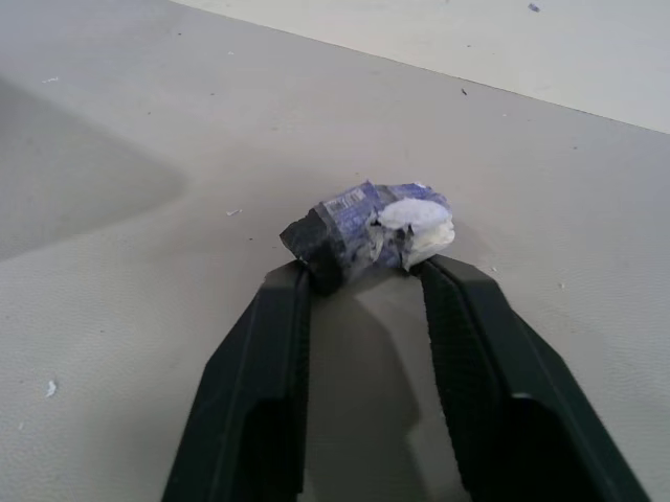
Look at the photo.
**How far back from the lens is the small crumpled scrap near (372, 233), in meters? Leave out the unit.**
0.094

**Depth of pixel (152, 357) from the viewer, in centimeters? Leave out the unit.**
9.2

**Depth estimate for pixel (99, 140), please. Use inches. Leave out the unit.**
5.3

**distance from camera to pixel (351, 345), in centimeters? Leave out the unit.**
9.7

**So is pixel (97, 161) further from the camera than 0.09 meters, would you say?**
Yes.

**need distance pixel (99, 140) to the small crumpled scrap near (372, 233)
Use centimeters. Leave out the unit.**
10.1

